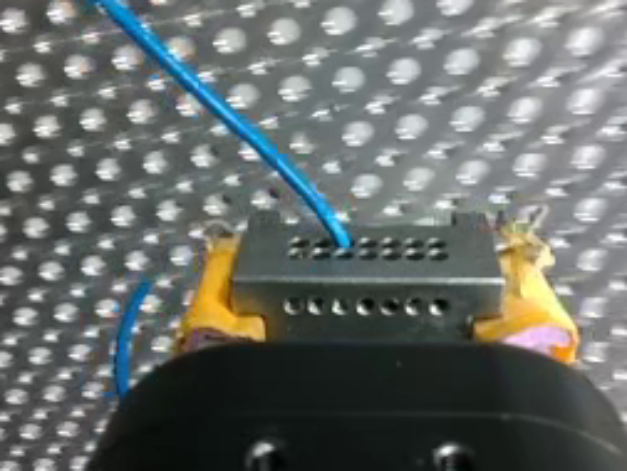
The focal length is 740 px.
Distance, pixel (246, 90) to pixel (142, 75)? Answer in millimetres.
38
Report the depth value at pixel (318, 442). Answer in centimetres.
8
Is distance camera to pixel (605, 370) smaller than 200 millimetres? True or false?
false
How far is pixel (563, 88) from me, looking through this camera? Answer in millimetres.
251
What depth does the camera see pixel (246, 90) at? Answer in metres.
0.27
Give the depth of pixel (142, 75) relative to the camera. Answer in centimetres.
28
